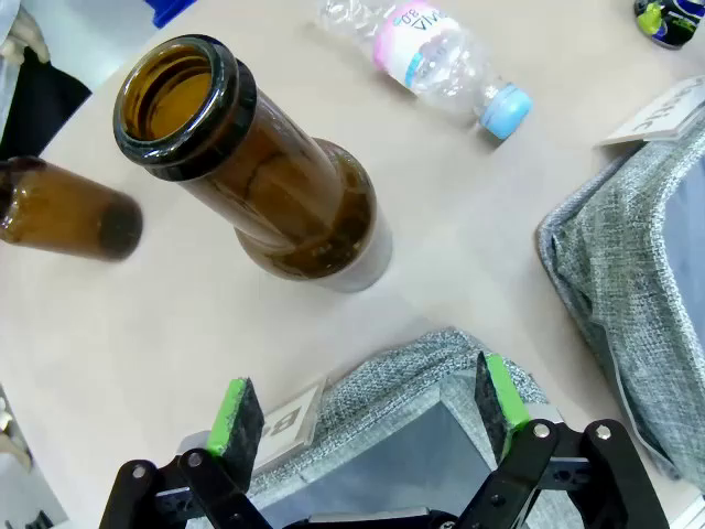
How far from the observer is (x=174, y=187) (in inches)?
10.68

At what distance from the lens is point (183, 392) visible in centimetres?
25.9

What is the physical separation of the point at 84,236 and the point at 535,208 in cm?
29.3

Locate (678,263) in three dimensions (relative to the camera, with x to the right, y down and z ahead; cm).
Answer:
(21.8, -0.5, 20.2)

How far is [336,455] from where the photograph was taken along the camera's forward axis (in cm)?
23.1

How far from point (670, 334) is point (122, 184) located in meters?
0.363

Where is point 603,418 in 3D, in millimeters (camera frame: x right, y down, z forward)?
(165, 96, 212)

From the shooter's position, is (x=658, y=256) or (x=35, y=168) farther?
(x=35, y=168)

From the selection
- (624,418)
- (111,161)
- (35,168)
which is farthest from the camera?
(111,161)

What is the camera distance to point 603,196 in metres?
0.169

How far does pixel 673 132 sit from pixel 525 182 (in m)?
0.103

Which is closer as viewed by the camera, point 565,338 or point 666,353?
point 666,353

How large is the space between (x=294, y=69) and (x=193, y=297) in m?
0.178

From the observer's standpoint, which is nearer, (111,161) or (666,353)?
(666,353)

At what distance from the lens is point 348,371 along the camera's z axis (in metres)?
0.243

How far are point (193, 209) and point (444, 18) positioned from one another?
0.216m

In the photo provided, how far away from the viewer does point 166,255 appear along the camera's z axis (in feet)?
0.880

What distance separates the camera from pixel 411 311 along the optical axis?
24.0 cm

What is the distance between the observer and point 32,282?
0.292 m

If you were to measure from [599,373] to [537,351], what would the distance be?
0.160 feet

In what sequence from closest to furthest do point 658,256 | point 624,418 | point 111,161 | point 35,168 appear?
point 658,256, point 35,168, point 624,418, point 111,161

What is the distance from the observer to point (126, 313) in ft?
0.888

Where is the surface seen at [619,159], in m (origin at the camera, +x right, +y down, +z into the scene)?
(0.182, -0.076, 0.221)
